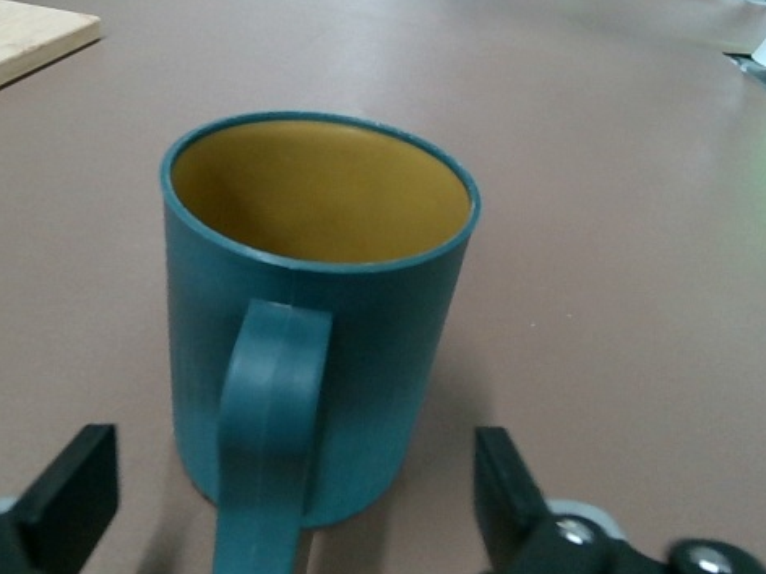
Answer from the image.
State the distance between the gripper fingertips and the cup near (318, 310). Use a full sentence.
From the fingertips, the distance to the cup near (318, 310) comes to 53 millimeters.
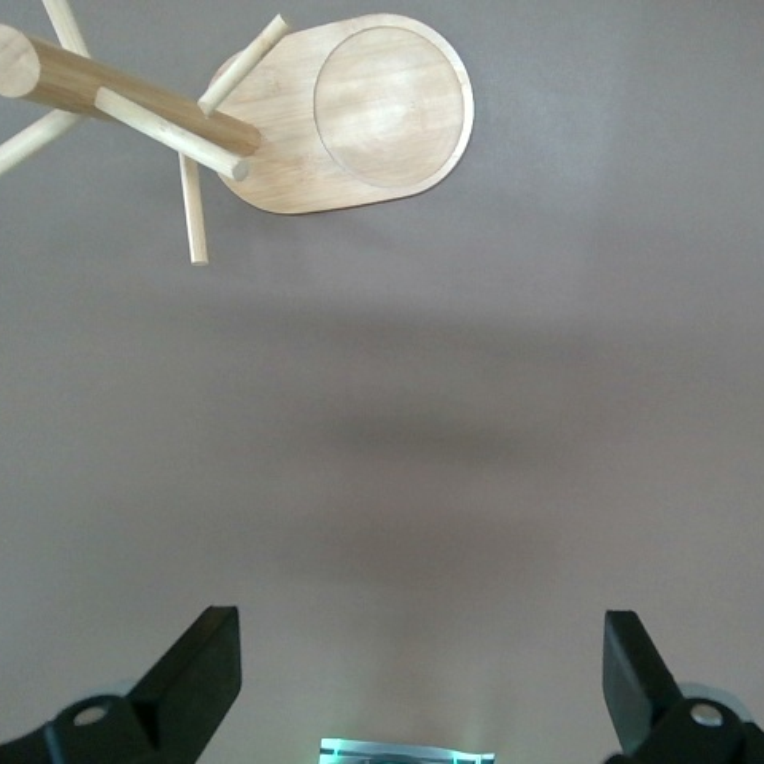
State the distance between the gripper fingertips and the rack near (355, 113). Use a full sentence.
From the fingertips, the distance to the rack near (355, 113) comes to 438 millimeters.
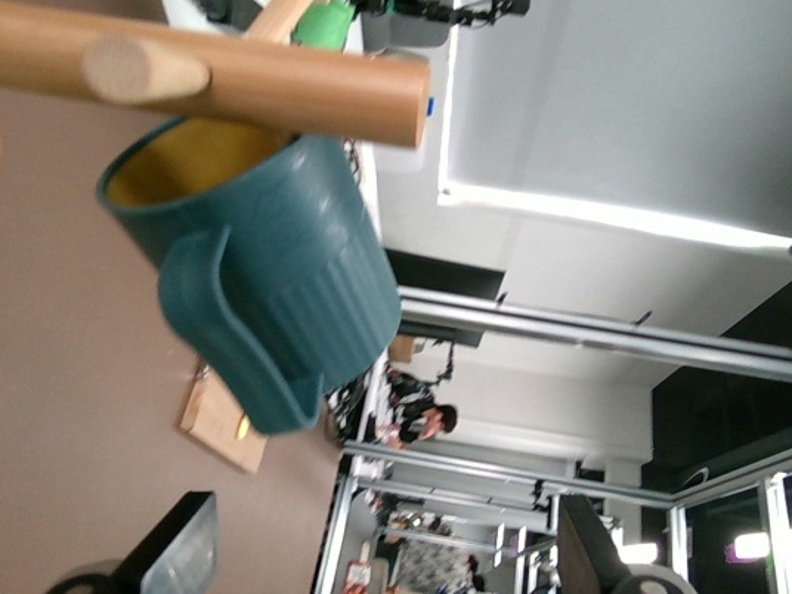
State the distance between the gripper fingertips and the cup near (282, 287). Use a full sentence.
From the fingertips, the distance to the cup near (282, 287) comes to 72 millimeters.
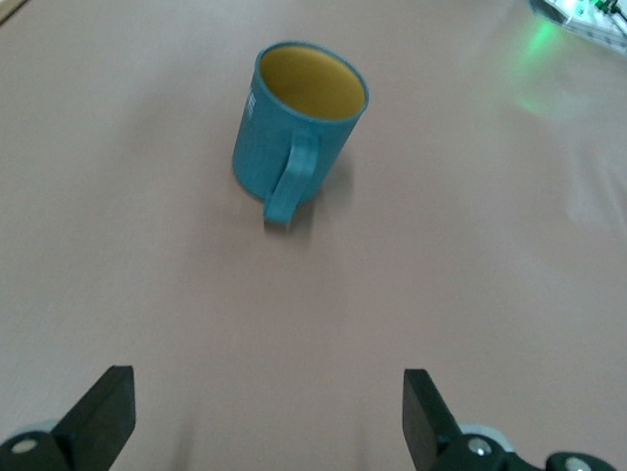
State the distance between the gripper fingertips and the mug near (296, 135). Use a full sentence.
From the fingertips, the distance to the mug near (296, 135) comes to 162 millimeters.
